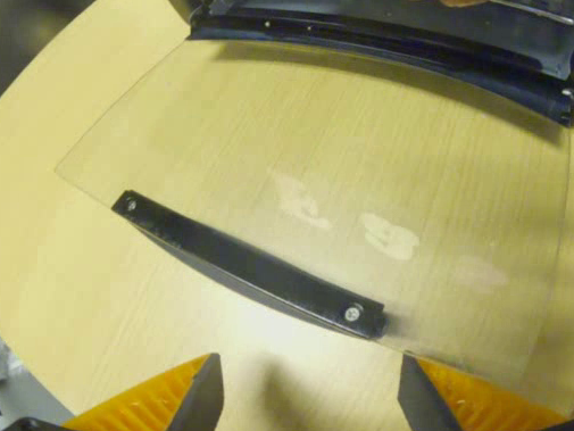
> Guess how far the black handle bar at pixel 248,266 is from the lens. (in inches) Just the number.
6.6
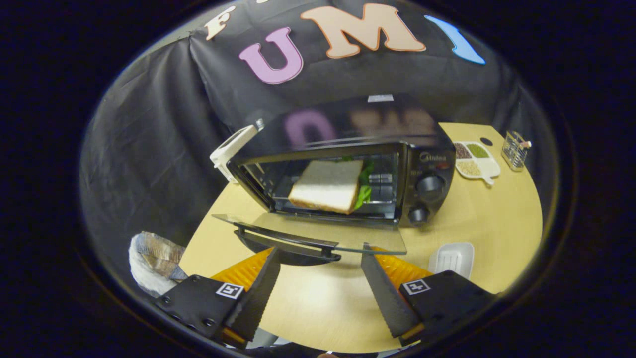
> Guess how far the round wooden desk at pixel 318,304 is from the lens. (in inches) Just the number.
7.8
